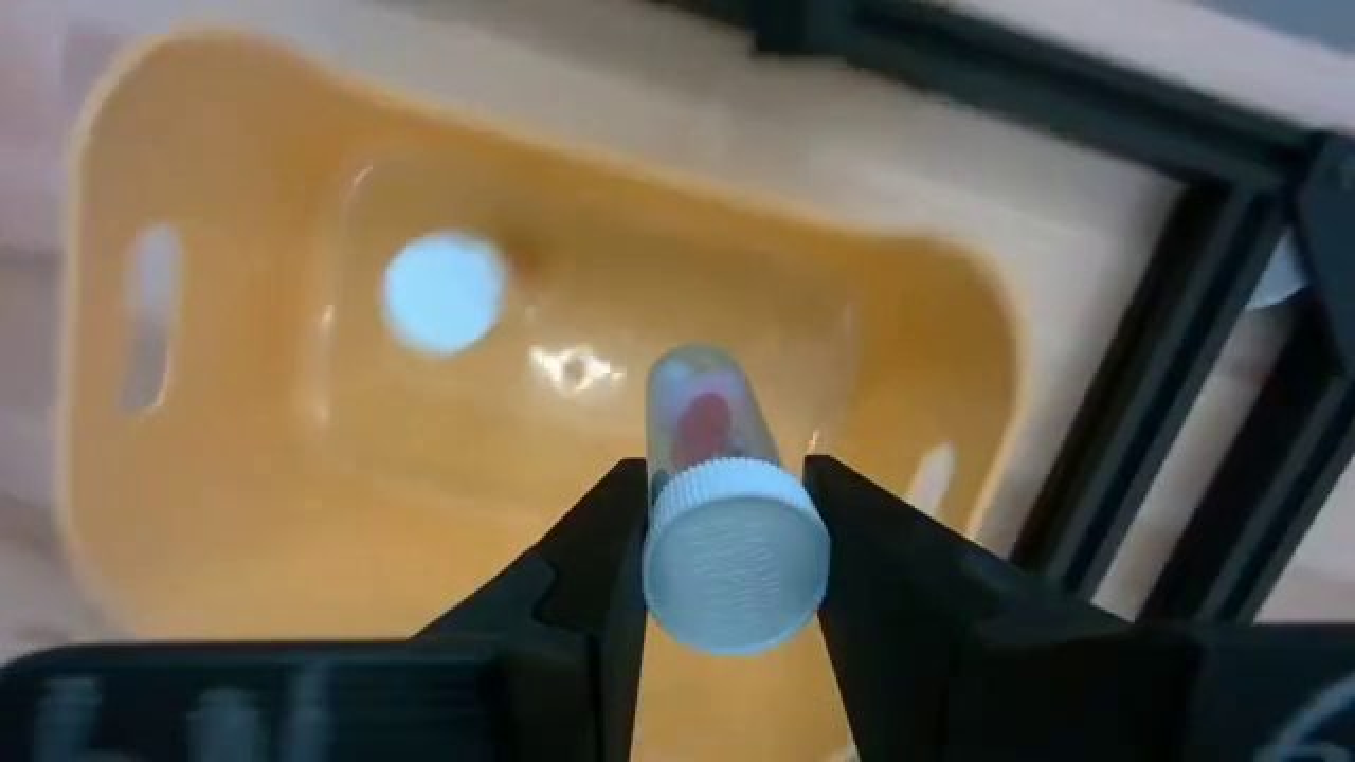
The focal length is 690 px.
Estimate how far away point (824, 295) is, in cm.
21.4
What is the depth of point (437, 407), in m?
0.232
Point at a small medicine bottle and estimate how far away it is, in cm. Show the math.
Pixel: (727, 519)
Endpoints: (648, 499), (811, 503)
Apparent span = sqrt((811 - 648)**2 + (503 - 499)**2) = 163 px
Real span ~ 2.2 cm
Distance from the camera = focal length * real span / apparent span = 690 * 2.2 / 163 = 9.3 cm
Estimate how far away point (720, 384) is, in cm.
13.1
